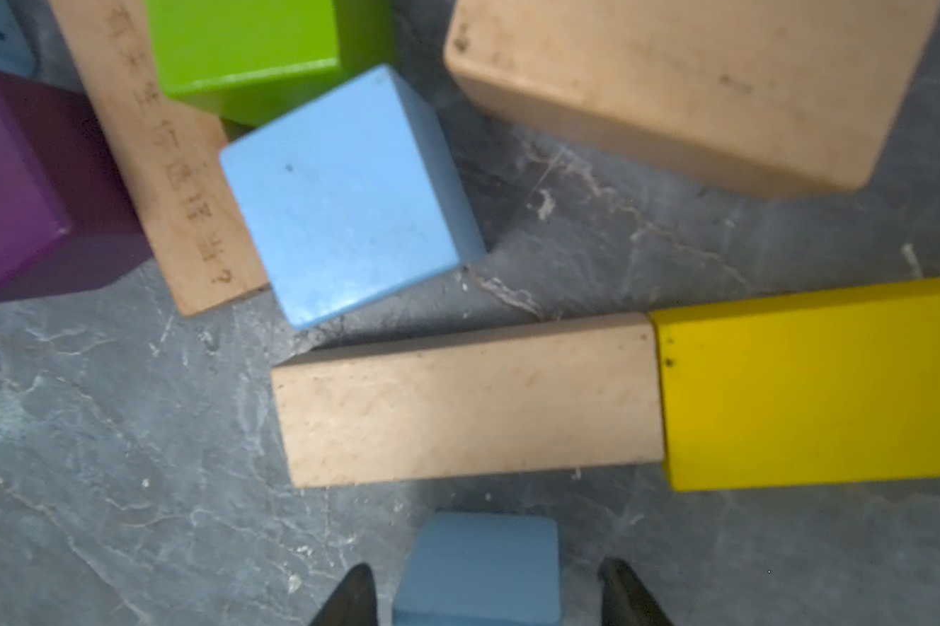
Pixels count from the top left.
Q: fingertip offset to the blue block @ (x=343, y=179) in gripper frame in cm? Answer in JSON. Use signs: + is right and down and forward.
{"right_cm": -2.2, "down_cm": -7.3, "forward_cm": 0.9}
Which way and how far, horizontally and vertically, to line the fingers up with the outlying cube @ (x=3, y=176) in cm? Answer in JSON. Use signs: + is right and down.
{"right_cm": -8.3, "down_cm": -7.1}
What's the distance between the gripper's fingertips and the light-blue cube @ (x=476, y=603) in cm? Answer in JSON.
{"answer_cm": 1.2}
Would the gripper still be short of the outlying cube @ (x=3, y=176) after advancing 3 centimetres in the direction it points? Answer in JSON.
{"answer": false}
